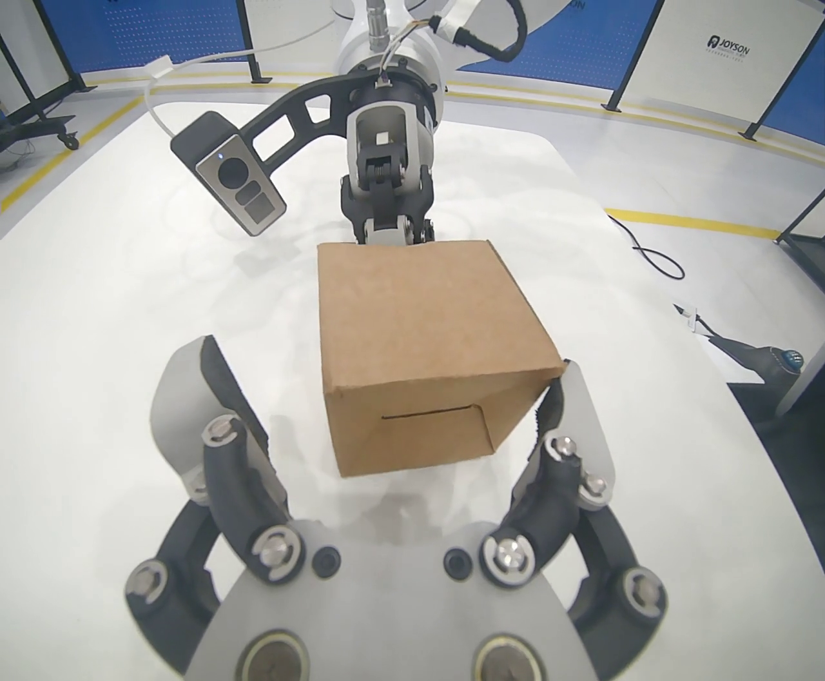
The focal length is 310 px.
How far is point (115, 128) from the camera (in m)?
1.796
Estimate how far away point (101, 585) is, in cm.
11.8
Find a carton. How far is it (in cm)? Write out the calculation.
Location: (418, 323)
Endpoints: (321, 361), (556, 348)
Apparent size = sqrt((556 - 321)^2 + (361 - 348)^2) = 235 px
Real size: about 7.9 cm
Depth = focal length * real size / apparent size = 310 * 7.9 / 235 = 10.4 cm
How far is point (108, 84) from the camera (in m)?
2.280
